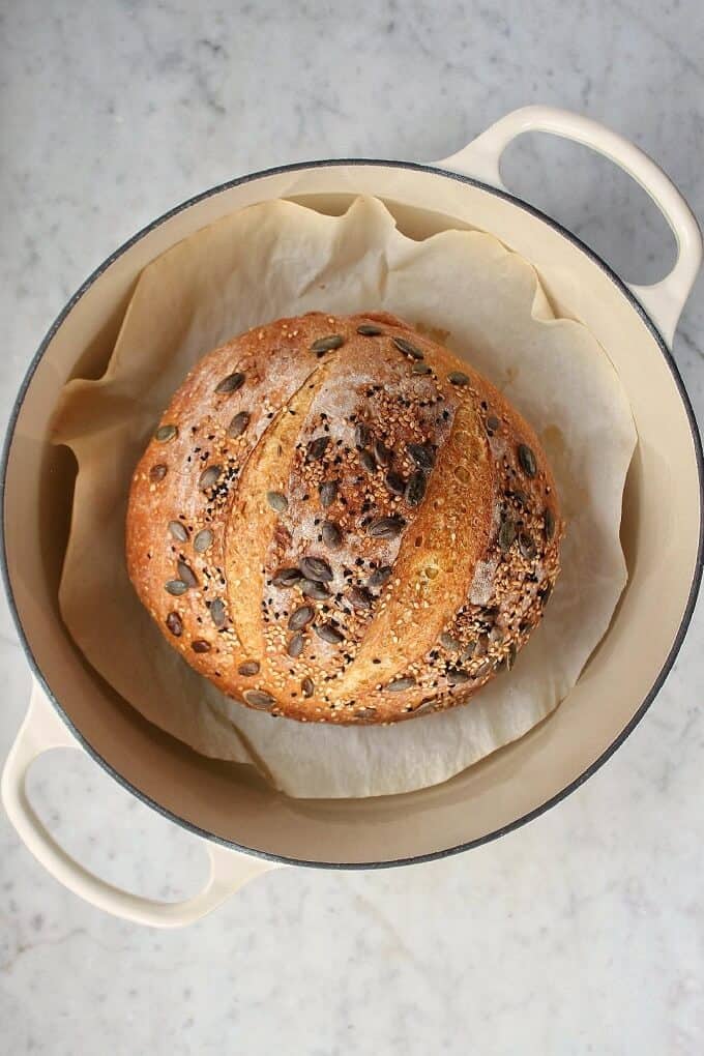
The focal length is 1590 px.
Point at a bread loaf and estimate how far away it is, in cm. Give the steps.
Pixel: (342, 522)
Endpoints: (143, 459), (551, 588)
Span in pixels = sqrt((551 - 143)**2 + (588 - 459)**2) = 428 px
True span ~ 17.2 cm
Distance from the camera = focal length * true span / span in pixels = 1590 * 17.2 / 428 = 63.9 cm
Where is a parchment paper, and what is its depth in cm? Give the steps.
Pixel: (346, 282)
Endpoints: (304, 793), (380, 206)
Span in pixels = sqrt((380 - 304)**2 + (793 - 206)**2) = 592 px
True span ~ 26.0 cm
Distance from the camera = focal length * true span / span in pixels = 1590 * 26.0 / 592 = 69.8 cm
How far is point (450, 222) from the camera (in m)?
0.68
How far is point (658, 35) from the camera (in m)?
0.73
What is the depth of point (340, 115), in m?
0.72
